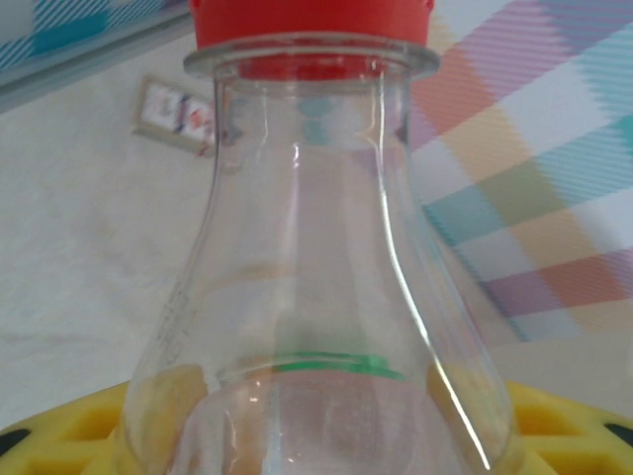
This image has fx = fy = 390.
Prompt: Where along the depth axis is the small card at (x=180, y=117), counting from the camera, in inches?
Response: About 15.3 in

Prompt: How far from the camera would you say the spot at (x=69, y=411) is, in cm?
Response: About 6.9 cm

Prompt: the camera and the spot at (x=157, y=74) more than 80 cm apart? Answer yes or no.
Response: No

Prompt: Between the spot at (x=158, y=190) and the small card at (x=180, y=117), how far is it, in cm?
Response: About 7.9 cm

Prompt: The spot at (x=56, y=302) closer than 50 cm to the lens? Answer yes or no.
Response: Yes

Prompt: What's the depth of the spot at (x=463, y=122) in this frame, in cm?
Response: About 51.3 cm

